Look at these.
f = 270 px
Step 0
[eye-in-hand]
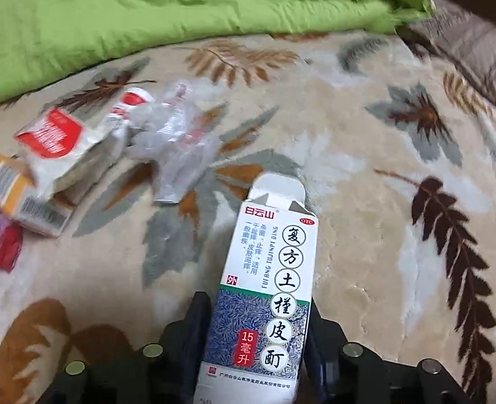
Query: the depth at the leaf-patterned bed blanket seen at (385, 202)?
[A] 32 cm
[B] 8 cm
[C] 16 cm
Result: C
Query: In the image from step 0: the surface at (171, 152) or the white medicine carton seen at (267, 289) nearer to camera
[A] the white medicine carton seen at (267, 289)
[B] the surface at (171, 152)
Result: A
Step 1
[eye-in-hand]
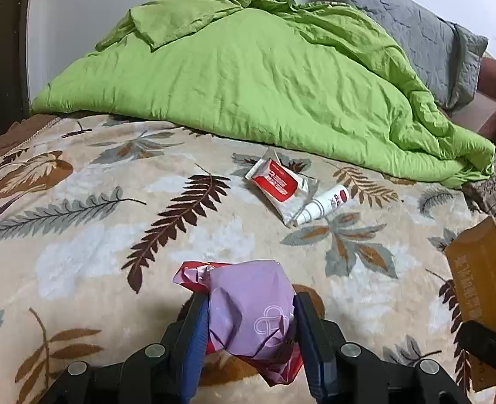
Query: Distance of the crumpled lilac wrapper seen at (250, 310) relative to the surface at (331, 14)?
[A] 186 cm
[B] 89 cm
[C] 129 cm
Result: B
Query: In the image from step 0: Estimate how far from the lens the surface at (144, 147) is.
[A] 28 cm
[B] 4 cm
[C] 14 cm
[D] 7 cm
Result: C
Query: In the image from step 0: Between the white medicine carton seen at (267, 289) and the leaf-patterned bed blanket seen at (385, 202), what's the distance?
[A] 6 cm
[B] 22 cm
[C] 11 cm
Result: C
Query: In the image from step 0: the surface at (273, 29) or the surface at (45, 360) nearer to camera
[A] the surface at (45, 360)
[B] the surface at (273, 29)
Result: A
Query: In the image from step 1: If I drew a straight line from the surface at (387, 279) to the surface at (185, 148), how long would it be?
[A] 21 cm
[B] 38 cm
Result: B
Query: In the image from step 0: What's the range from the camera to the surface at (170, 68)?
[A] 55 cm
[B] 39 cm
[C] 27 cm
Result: C
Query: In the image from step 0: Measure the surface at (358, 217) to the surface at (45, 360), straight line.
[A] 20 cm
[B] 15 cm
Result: A
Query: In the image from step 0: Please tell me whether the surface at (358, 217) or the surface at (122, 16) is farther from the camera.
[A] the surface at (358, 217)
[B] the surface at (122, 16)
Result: B
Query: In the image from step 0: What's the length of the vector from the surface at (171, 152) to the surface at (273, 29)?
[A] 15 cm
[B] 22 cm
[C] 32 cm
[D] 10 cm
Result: C
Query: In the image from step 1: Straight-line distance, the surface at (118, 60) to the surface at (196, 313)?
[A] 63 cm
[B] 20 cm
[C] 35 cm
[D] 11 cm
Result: A
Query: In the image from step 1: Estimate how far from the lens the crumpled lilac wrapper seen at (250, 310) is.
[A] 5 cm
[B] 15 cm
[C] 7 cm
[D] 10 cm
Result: D
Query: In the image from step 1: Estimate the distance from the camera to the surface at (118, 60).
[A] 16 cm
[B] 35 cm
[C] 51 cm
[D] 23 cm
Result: C
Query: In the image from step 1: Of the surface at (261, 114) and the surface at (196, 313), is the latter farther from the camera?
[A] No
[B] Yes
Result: A
